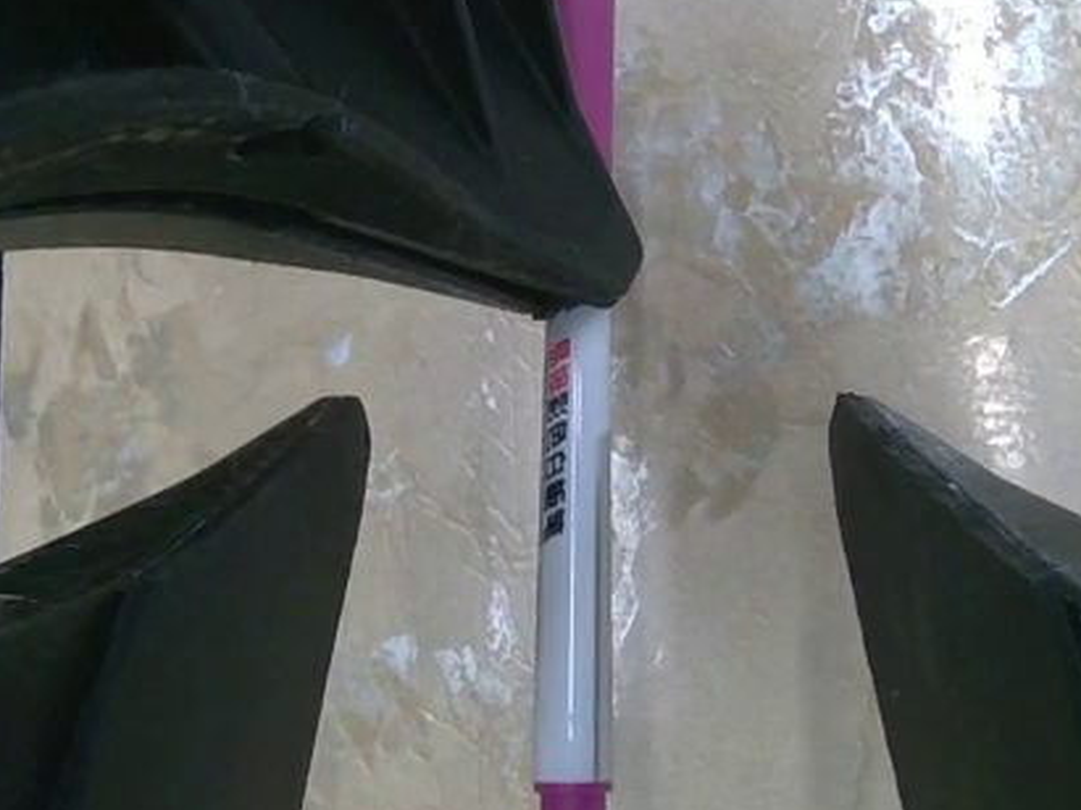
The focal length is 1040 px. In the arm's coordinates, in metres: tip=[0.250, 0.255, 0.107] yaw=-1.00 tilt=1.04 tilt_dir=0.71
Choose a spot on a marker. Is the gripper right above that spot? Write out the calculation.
Marker: at (574, 543)
Where the gripper would land: (599, 419)
Gap right in the image: about -0.002 m
Gap up in the image: about -0.016 m
Image right, in the arm's axes = (cos(yaw), sin(yaw)) = (cos(-1.00), sin(-1.00)) = (0.540, -0.841)
Image up, in the arm's axes = (-sin(yaw), cos(yaw)) = (0.841, 0.540)
Move = gap right * image right + gap up * image up = -0.002 * (0.540, -0.841) + (-0.016) * (0.841, 0.540) = (-0.015, -0.007) m
Target = tip + move = (0.250, 0.255) + (-0.015, -0.007) = (0.235, 0.248) m
Length of the move = sqrt((-0.015)^2 + (-0.007)^2) = 0.017 m
Lined up (within 0.02 m)? 0.017 < 0.02, so yes
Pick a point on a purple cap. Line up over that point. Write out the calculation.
Purple cap: at (569, 806)
Where the gripper would land: (599, 419)
Gap right in the image: about -0.001 m
Gap up in the image: about -0.049 m
Image right, in the arm's axes = (cos(yaw), sin(yaw)) = (cos(-1.00), sin(-1.00)) = (0.540, -0.841)
Image up, in the arm's axes = (-sin(yaw), cos(yaw)) = (0.841, 0.540)
Move = gap right * image right + gap up * image up = -0.001 * (0.540, -0.841) + (-0.049) * (0.841, 0.540) = (-0.042, -0.026) m
Target = tip + move = (0.250, 0.255) + (-0.042, -0.026) = (0.208, 0.229) m
Length of the move = sqrt((-0.042)^2 + (-0.026)^2) = 0.049 m
Lined up already (within 0.02 m)? 0.049 >= 0.02, so no
